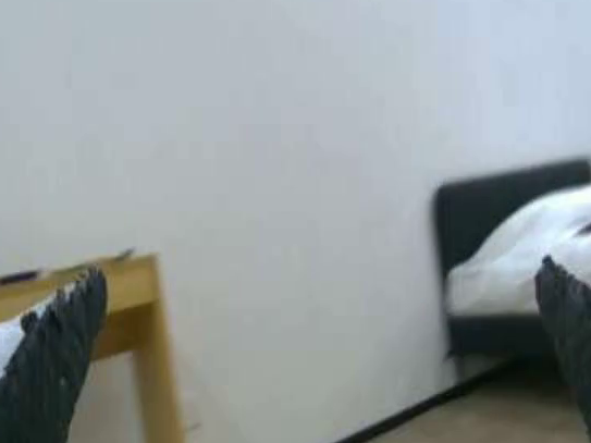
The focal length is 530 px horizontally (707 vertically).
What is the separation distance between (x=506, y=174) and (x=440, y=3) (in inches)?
29.94

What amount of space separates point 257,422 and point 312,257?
57.7cm

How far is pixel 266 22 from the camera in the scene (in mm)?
2270

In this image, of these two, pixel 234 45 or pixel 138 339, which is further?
pixel 234 45

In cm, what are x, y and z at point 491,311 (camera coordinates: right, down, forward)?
(90.3, 31.5, 245.3)

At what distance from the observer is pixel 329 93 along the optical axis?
240.6 cm

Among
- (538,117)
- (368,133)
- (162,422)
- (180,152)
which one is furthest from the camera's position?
(538,117)

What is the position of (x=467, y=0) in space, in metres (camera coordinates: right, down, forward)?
(0.906, -0.867, 2.920)

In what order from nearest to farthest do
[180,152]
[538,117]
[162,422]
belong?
[162,422]
[180,152]
[538,117]

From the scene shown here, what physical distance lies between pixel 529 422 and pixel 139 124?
1.776 m

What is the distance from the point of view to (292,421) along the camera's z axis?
2158 millimetres

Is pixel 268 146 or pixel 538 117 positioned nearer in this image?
pixel 268 146

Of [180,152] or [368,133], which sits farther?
[368,133]

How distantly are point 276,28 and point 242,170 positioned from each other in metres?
0.489

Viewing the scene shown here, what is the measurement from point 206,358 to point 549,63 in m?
2.471

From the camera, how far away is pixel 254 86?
2.213 metres

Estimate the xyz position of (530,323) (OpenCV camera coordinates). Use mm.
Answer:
(1011, 332, 2284)

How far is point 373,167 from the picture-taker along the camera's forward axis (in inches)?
98.57

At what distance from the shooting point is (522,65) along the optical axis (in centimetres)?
312.2

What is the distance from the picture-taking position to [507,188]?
2.889 metres

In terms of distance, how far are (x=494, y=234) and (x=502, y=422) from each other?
769 mm

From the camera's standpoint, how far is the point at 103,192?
1.866 metres

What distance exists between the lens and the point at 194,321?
199.1 cm
